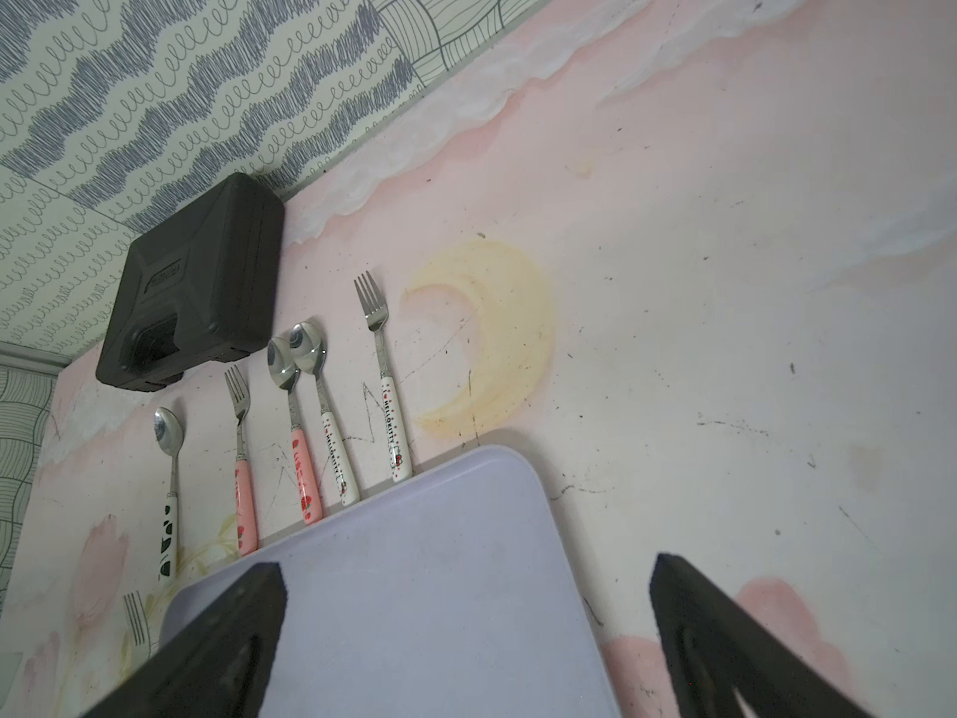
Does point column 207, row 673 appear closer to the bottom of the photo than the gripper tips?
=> yes
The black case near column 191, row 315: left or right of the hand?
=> left
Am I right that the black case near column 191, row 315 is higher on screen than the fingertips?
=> yes
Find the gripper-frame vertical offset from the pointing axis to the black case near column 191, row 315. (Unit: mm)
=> 60 down
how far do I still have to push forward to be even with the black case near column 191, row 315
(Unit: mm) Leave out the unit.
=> 308
